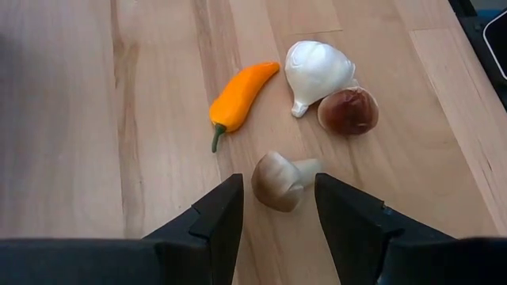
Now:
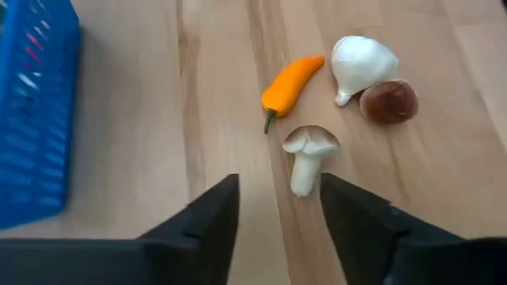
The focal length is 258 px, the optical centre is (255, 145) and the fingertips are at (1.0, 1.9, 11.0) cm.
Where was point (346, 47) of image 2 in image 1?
[300, 53]
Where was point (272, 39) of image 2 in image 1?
[222, 45]
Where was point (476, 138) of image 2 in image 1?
[437, 144]
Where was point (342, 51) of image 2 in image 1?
[296, 58]
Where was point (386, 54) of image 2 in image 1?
[342, 61]
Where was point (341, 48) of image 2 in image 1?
[294, 55]
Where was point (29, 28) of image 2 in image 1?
out of view
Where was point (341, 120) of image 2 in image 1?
[299, 133]
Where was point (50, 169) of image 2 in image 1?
out of view
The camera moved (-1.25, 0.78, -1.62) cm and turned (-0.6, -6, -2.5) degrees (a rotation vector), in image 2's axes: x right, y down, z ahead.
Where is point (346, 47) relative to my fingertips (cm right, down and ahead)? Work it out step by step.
Match in image 1: (300, 53)
Lens distortion: small, but the point shifts too little to triangulate reliably
Estimated depth ≈ 13.9 cm
Right of the camera = (x - centre x) × depth / focal length = (346 - 255) × 13.9 / 258 = 4.9 cm
Down from the camera = (y - centre y) × depth / focal length = (47 - 145) × 13.9 / 258 = -5.3 cm
Offset = (right, down, depth) - fingertips = (4.9, -5.3, 13.9) - (1.0, 1.9, 11.0) = (3.9, -7.2, 2.9) cm
Between the fingers? no
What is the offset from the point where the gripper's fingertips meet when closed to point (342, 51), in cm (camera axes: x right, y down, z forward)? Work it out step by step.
Match in image 1: (296, 58)
Lens distortion: small
Without the rotation = (296, 58) rotated by (0.6, 6, 2.5) degrees = (328, 55)
Disparity in x = 328 - 342 = -14 px
Pixels from centre = 328 - 255 = 73 px
Depth = (focal length × move right - pixels from centre × move ahead) / disparity = (258 × (-1.25) - 73 × (-1.62)) / (-14) = (-322.5 - (-118.26)) / (-14) = -204.24 / (-14) = 14.6 cm
Right of the camera = (x - centre x) × depth / focal length = (342 - 255) × 14.6 / 258 = 4.9 cm
Down from the camera = (y - centre y) × depth / focal length = (51 - 145) × 14.6 / 258 = -5.3 cm
Offset = (right, down, depth) - fingertips = (4.9, -5.3, 14.6) - (1.0, 1.9, 11.0) = (3.9, -7.2, 3.6) cm
Between the fingers? no
